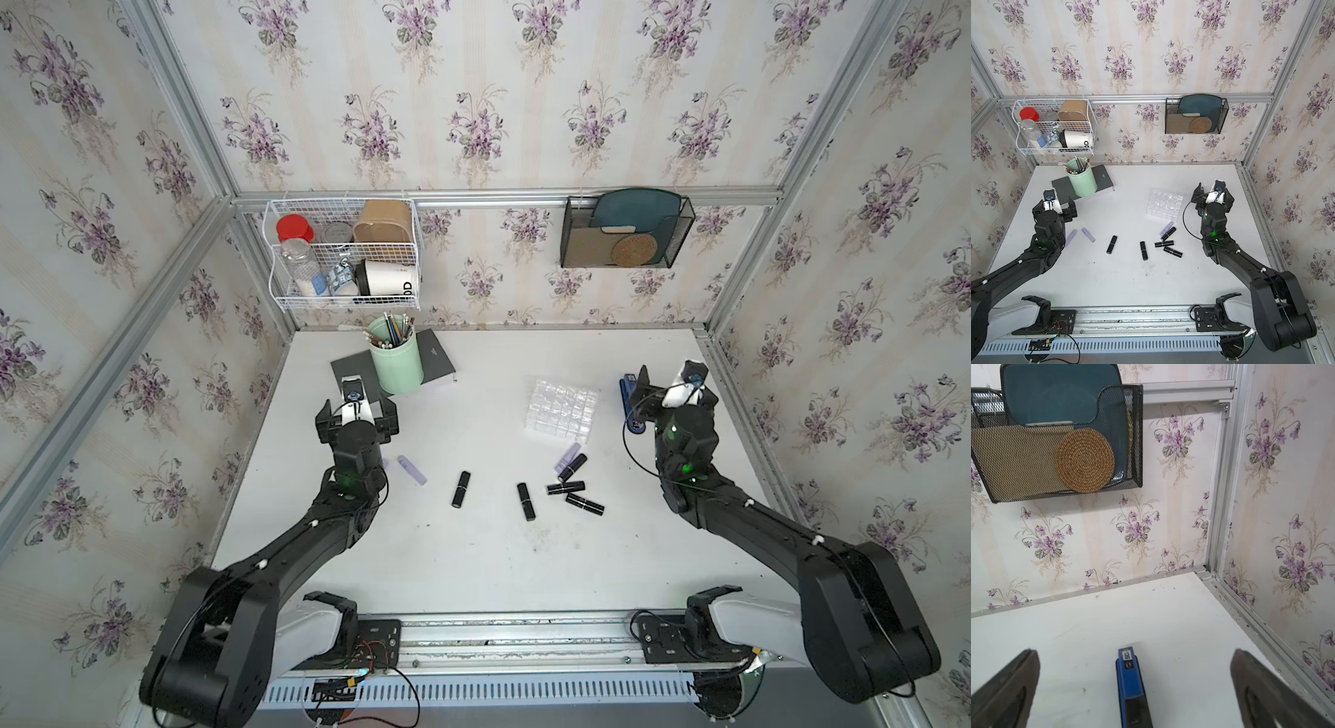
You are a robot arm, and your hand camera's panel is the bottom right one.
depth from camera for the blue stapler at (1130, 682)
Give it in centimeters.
27.1 cm.
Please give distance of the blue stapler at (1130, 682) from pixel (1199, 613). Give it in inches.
8.4 in.
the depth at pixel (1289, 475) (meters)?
0.395 m.
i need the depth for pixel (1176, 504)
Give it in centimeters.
53.4 cm.
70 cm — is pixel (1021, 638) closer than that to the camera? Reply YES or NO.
YES.
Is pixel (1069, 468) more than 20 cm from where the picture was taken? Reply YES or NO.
YES.
